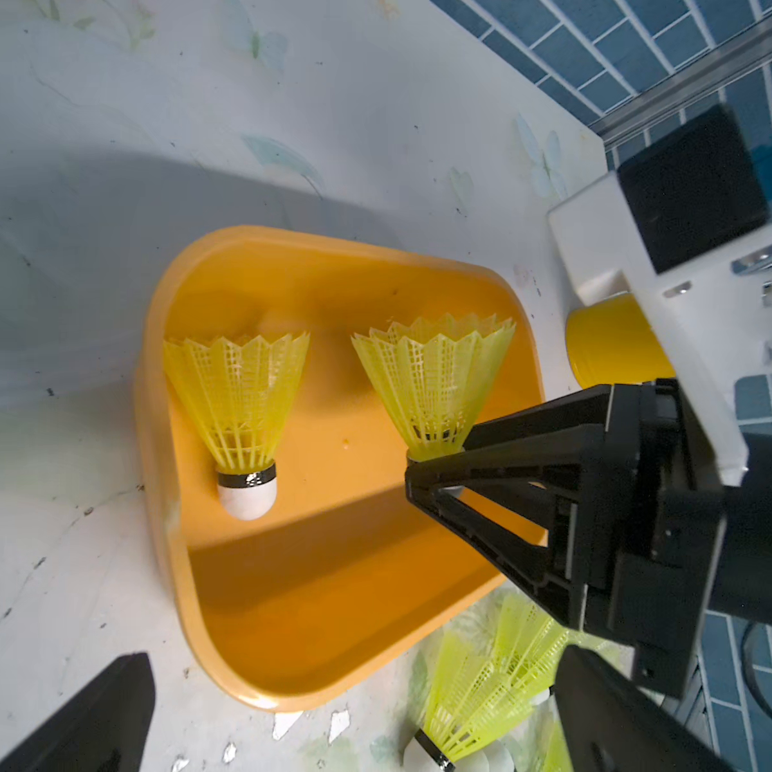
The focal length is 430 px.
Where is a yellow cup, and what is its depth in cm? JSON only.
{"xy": [592, 341], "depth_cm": 45.1}
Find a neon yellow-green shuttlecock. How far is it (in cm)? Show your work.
Pixel: (472, 709)
Opposite edges: (422, 730), (494, 667)
Size in pixels = sqrt((494 - 422)^2 + (730 - 667)^2) = 96 px
Real size ≈ 6.3 cm
Depth = focal length * real size / size in pixels = 430 * 6.3 / 96 = 28.2 cm
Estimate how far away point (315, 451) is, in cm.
24.1
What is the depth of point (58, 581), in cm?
16.5
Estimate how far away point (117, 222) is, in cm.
19.3
